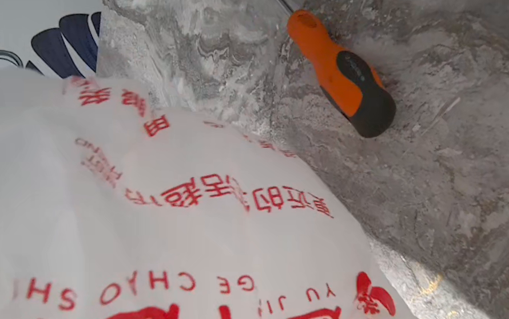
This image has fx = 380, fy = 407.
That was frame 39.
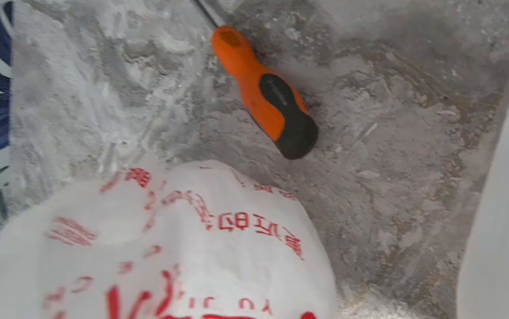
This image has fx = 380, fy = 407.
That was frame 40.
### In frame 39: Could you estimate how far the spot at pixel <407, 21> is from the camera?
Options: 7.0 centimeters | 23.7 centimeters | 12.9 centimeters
23.7 centimeters

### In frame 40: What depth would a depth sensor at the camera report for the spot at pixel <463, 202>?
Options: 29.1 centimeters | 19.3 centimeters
19.3 centimeters

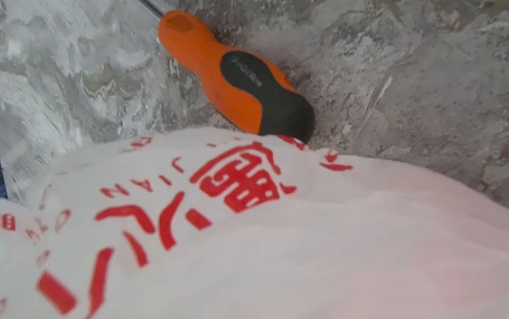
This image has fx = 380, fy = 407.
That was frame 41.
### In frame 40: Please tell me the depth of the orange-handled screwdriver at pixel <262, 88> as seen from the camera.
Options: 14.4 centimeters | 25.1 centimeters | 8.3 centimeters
25.1 centimeters

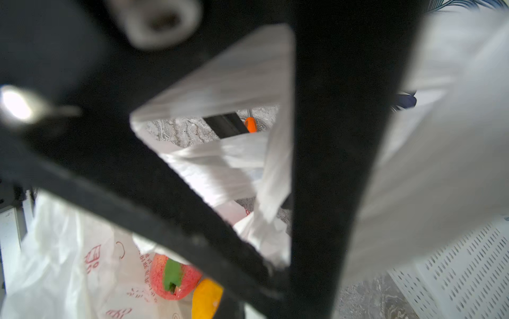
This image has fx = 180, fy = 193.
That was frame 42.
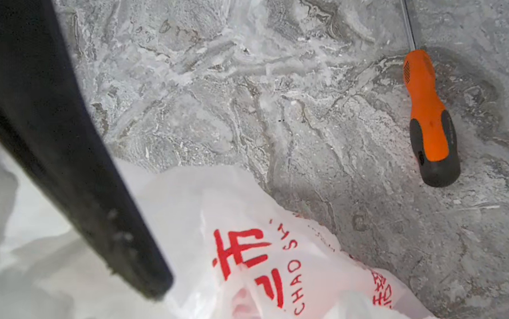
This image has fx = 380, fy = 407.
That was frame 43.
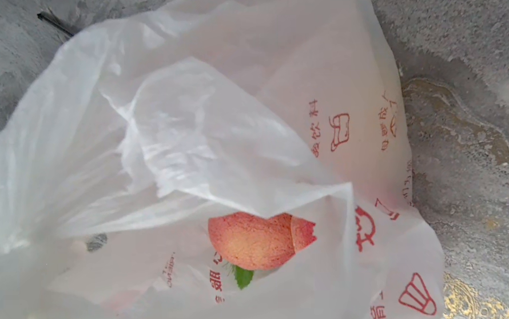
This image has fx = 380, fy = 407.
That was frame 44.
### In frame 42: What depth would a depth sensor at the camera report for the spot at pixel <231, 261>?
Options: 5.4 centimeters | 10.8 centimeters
5.4 centimeters

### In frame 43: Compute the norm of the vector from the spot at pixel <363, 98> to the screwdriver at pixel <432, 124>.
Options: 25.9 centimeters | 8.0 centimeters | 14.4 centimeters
8.0 centimeters

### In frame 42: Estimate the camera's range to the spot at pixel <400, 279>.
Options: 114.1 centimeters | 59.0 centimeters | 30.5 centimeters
30.5 centimeters

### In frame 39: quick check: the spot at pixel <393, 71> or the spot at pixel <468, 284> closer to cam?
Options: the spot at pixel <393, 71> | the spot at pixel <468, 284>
the spot at pixel <468, 284>

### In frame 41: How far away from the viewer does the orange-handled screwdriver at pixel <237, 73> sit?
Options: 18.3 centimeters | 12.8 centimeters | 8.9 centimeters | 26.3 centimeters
18.3 centimeters

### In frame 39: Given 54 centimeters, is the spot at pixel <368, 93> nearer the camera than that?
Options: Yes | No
Yes

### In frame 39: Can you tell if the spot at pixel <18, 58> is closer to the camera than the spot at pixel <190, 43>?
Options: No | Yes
No

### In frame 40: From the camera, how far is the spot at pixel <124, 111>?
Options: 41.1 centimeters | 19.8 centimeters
41.1 centimeters

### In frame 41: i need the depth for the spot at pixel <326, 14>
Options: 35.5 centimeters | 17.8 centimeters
17.8 centimeters

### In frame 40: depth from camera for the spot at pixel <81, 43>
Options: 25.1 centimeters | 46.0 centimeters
46.0 centimeters

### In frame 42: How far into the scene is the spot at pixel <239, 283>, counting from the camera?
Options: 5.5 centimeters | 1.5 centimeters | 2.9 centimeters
5.5 centimeters

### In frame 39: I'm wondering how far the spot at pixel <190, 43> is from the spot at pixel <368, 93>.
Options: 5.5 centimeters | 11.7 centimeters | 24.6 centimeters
24.6 centimeters

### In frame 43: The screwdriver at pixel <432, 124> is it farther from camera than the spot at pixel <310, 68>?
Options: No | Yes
No

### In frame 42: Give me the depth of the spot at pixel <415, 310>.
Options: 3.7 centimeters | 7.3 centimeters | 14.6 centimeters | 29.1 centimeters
29.1 centimeters

